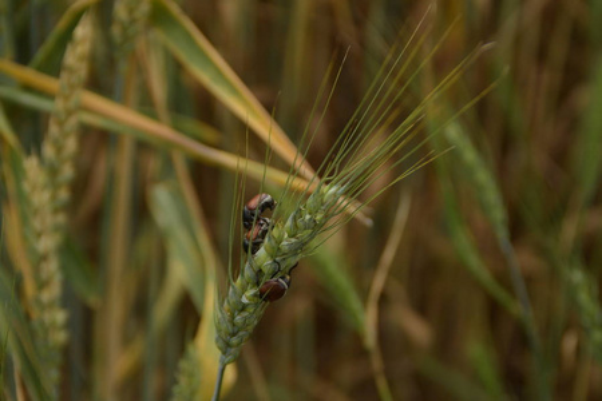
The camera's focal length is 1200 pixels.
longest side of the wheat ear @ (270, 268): 6.0 cm.
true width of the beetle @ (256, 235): 0.6 cm.
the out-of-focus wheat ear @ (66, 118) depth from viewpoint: 47.3 cm.
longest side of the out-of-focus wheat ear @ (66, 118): 8.4 cm.
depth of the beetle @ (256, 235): 40.5 cm.
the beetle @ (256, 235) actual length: 1.3 cm.
